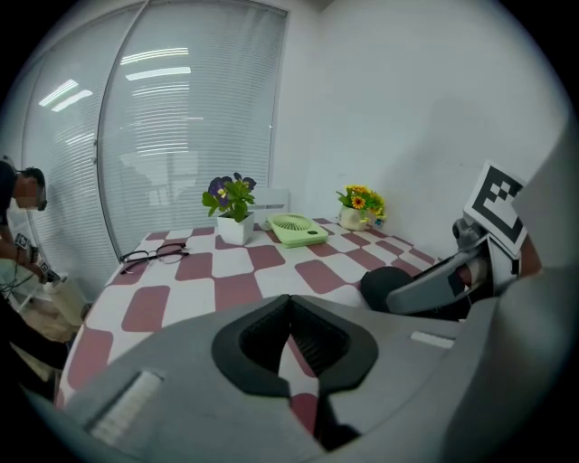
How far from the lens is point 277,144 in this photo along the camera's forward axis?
0.759 meters

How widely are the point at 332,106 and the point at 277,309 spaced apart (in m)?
0.980

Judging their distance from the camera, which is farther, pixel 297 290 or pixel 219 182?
pixel 219 182

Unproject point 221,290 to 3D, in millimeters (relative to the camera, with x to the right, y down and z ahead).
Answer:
(-99, 87, 177)

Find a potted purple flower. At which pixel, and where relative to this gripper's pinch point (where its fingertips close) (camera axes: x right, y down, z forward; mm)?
(230,212), offset (-130, -90, 155)

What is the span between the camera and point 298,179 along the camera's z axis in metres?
0.899

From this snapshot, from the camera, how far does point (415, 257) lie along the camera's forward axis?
0.991ft

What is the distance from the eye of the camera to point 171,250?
240 millimetres

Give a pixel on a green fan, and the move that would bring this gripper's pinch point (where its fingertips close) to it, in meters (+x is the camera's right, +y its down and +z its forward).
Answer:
(296, 228), offset (0.009, -0.059, 0.239)

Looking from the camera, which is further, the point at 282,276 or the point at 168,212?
the point at 168,212

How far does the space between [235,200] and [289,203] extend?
68.1 centimetres

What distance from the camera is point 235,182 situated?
27.7 cm

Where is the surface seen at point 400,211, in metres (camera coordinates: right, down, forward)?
(0.417, -0.074, 0.430)

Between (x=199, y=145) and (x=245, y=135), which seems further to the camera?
(x=245, y=135)

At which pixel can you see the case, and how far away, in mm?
(384,284), 156 mm

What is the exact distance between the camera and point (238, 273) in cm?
21.7

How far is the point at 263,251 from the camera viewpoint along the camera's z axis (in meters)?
0.288

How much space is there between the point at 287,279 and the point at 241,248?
5.39 inches

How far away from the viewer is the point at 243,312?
7.6 centimetres

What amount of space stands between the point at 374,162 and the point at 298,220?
0.435 m
